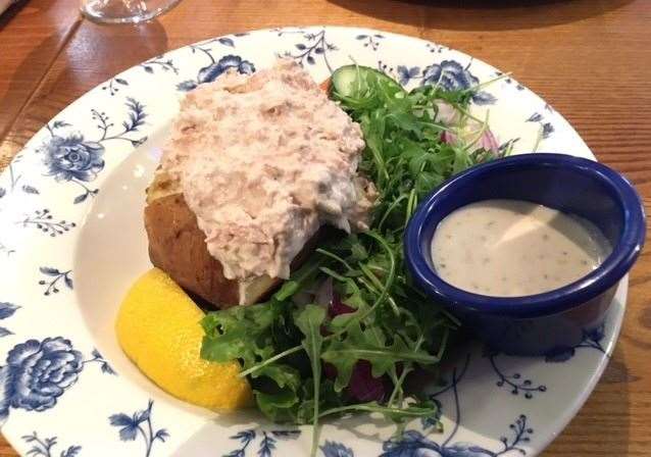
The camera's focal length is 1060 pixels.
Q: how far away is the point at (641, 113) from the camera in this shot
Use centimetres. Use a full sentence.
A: The depth of the point at (641, 113) is 54.2 cm.
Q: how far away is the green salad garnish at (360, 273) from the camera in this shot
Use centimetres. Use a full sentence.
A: The depth of the green salad garnish at (360, 273) is 42.9 cm.
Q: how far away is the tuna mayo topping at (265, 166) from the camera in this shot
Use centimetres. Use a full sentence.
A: The depth of the tuna mayo topping at (265, 166) is 41.8 cm.
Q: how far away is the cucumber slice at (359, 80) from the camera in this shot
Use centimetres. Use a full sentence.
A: The depth of the cucumber slice at (359, 80) is 51.6 cm.
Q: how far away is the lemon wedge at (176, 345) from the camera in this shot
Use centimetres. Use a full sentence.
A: The depth of the lemon wedge at (176, 345) is 42.4 cm.
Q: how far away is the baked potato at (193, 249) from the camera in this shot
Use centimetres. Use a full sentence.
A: The depth of the baked potato at (193, 249) is 44.1 cm.
